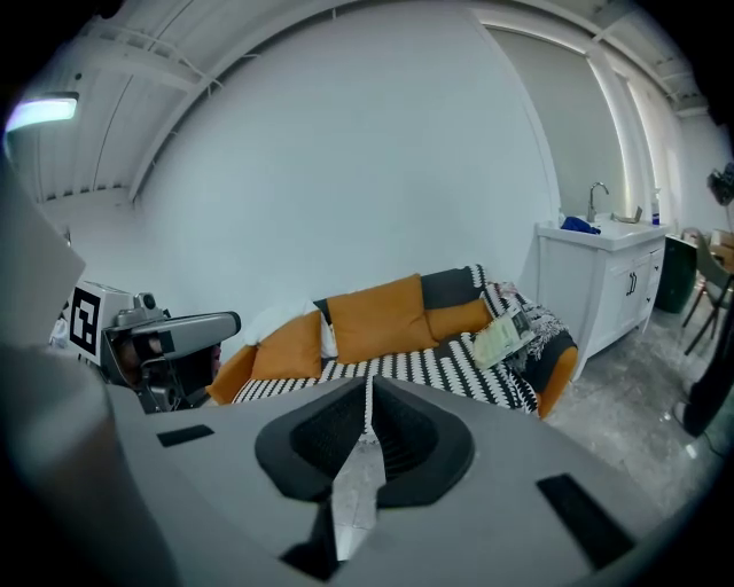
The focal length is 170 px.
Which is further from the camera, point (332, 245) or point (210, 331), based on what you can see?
point (332, 245)

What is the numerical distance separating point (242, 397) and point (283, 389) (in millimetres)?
307

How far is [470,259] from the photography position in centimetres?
88.7

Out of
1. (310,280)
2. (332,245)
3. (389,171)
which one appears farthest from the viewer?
(310,280)

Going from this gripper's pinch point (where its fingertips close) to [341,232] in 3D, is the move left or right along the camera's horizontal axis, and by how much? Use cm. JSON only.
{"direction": "left", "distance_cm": 15.6}

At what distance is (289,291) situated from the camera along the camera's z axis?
1.152 meters

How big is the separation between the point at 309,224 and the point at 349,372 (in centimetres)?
85.6

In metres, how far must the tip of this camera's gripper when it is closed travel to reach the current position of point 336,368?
0.829

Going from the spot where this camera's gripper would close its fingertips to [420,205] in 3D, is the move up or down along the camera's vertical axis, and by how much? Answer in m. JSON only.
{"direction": "up", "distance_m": 0.507}

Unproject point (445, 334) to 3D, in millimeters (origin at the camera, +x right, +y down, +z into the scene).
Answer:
(371, 207, 794)

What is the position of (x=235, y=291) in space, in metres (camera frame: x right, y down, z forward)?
(-1.134, -0.002, 1.254)

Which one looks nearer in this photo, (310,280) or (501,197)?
(501,197)

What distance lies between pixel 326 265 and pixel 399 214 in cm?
52.2

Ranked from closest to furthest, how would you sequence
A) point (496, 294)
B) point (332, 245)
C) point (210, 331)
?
point (210, 331), point (496, 294), point (332, 245)

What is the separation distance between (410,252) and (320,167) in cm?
70.3

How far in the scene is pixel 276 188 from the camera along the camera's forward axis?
910 millimetres

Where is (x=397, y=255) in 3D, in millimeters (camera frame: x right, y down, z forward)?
(156, -207, 950)

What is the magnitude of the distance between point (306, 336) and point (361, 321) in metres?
0.328

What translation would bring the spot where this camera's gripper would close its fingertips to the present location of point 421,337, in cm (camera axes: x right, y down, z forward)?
(24.7, 15.9, 66.4)

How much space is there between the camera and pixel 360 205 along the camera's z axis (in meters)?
0.886

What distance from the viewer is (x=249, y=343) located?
1005 mm

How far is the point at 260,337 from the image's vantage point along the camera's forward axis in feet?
3.311

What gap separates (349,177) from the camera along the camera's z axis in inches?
32.97

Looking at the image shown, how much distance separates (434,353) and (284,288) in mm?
1027

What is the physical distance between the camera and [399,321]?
786 mm

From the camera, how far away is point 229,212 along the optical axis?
1012 mm
